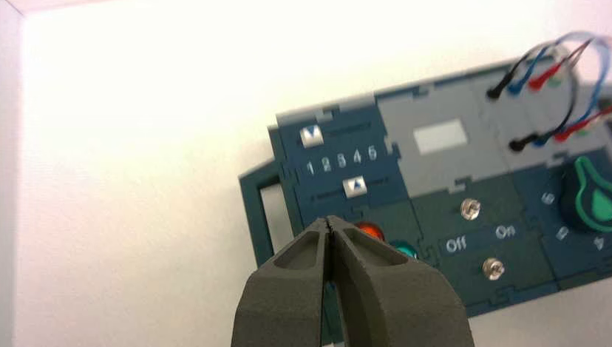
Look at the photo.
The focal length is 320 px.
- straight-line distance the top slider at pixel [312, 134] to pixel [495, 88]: 18.5 centimetres
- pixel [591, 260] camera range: 27.8 centimetres
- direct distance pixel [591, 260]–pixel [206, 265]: 37.4 centimetres
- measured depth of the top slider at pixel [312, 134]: 30.3 centimetres
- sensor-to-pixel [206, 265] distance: 36.2 centimetres
